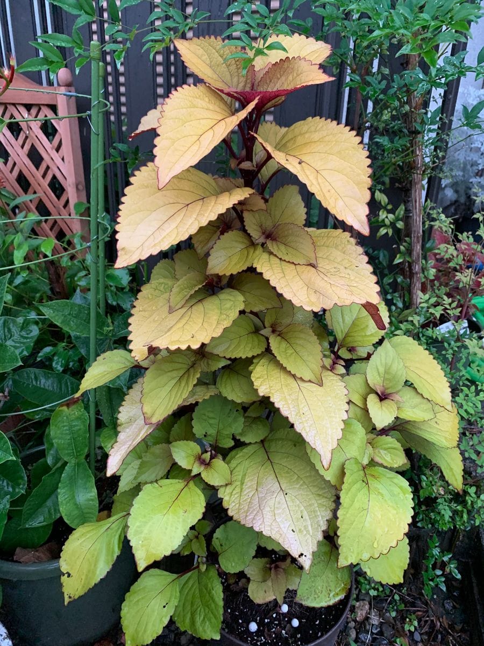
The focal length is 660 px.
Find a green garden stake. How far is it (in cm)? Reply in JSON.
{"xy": [92, 234], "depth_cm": 88.9}
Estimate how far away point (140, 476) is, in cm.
82.9
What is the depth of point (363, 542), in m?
0.743
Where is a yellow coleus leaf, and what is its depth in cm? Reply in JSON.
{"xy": [279, 493], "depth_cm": 75.5}
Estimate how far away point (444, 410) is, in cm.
86.6
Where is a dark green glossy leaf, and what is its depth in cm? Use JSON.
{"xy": [44, 385], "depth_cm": 97.2}
